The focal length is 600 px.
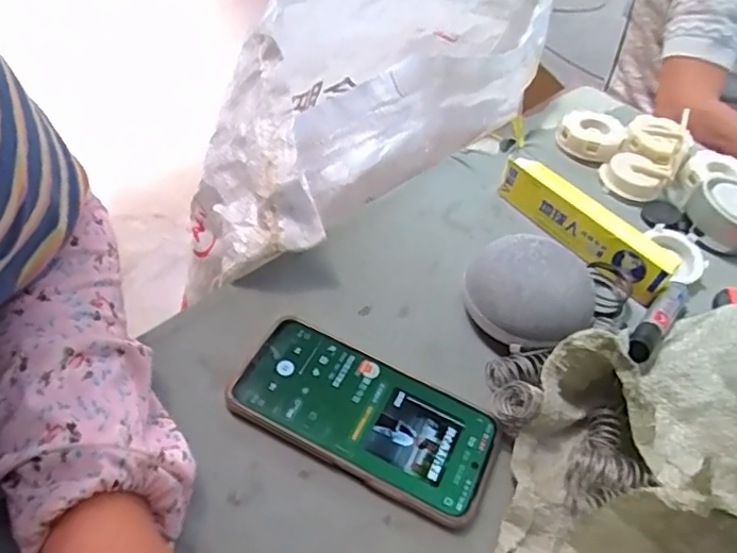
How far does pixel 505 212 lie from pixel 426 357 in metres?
0.176

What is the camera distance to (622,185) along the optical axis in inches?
23.04

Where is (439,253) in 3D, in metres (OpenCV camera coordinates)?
(0.059, -0.019, 0.499)

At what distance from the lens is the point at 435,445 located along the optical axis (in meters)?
0.377

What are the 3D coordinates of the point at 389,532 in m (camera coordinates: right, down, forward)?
(0.012, 0.148, 0.348)

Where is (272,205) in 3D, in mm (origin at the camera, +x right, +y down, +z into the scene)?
(-68, -50, 427)

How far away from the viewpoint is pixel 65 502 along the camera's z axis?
0.255m

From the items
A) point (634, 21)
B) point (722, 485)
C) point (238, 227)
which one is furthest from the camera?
point (634, 21)

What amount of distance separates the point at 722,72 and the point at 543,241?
2.092 feet

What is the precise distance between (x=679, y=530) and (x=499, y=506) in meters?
0.096

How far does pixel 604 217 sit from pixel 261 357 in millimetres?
318

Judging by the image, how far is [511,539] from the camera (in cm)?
34.9

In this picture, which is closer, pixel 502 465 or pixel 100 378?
pixel 100 378

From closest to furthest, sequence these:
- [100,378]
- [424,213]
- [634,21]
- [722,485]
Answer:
[722,485], [100,378], [424,213], [634,21]

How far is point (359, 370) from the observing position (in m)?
0.405

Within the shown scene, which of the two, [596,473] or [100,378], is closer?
[100,378]

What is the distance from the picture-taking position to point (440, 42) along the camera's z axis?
68.8 centimetres

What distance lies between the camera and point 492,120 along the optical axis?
626mm

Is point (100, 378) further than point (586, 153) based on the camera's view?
No

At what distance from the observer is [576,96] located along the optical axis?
0.685m

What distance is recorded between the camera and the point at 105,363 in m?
0.324

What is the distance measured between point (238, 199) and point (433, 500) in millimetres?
263

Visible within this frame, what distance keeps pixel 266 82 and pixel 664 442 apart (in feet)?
1.210
